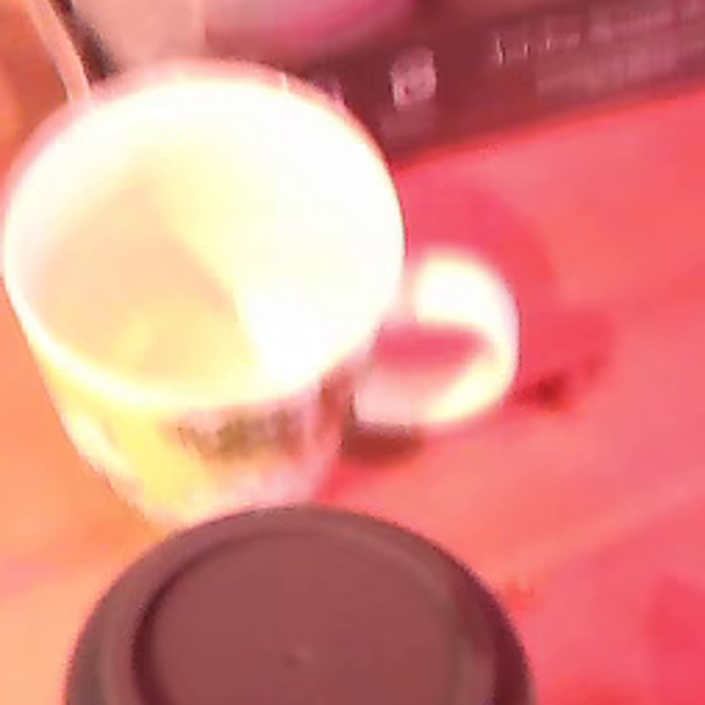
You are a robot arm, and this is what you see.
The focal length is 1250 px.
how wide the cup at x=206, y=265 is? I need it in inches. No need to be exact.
~3 in

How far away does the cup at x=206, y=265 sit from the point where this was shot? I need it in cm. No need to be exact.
~31 cm

